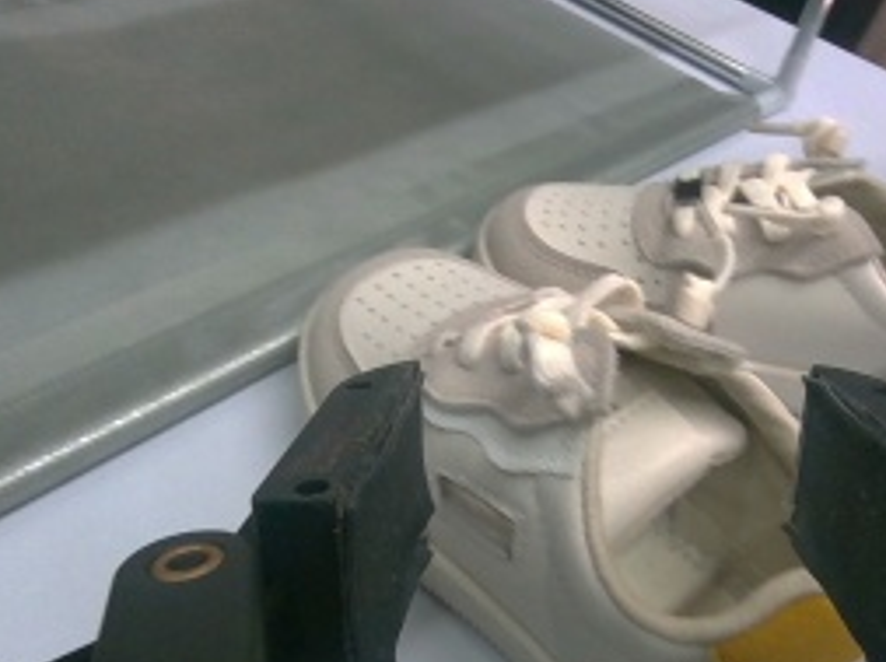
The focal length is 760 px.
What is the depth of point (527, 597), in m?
0.15
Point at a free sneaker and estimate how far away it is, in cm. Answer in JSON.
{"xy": [639, 509], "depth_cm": 15.4}
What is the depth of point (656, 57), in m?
0.40
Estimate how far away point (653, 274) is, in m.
0.21
